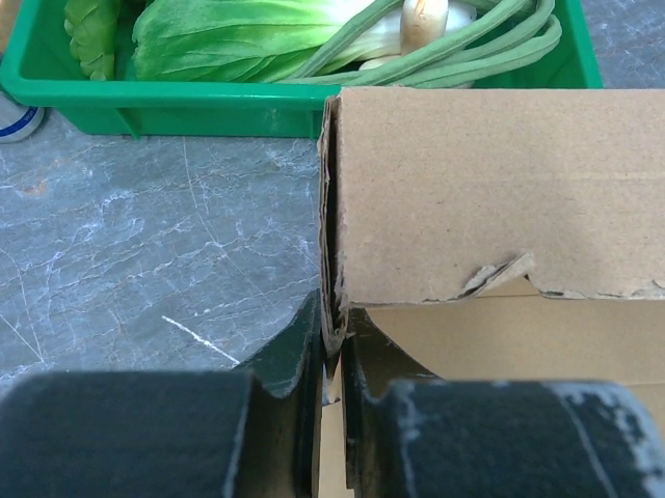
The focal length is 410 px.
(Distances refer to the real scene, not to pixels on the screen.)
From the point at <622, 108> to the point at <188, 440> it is 120 millimetres.
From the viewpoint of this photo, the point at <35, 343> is 250 millimetres away.
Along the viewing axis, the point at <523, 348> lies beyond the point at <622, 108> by 163 millimetres.
